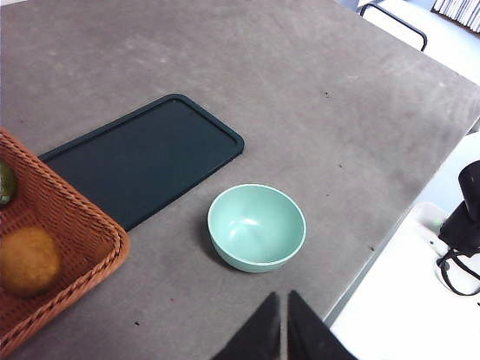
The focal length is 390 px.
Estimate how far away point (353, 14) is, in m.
1.027
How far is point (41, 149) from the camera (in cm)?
53.5
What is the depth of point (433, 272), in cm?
55.4
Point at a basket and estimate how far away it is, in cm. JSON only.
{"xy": [93, 243], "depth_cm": 43.3}
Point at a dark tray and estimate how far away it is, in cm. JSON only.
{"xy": [141, 160], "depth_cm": 55.9}
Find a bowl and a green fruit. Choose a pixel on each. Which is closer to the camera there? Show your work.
Bowl: at (257, 227), depth ≈ 52.2 cm
Green fruit: at (9, 184), depth ≈ 43.9 cm
Depths: 43.9 < 52.2
Closer: green fruit
